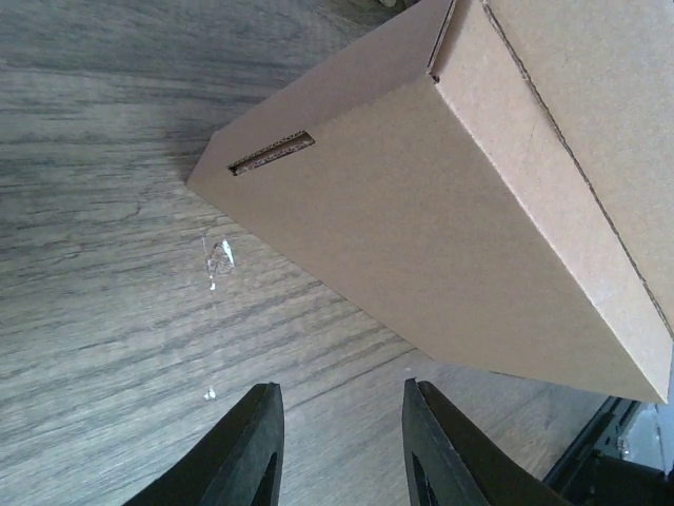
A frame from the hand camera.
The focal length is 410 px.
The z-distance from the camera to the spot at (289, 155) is 5.0in.
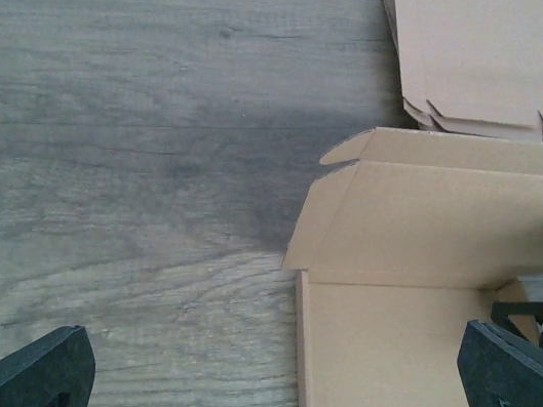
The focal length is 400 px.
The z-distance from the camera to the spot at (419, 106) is 16.9in.
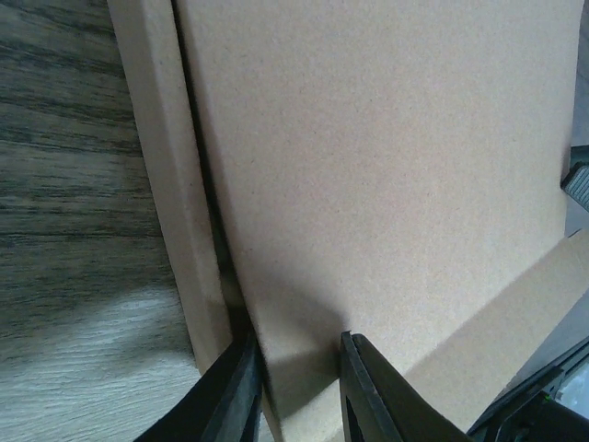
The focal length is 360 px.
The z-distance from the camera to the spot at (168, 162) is 2.7in.
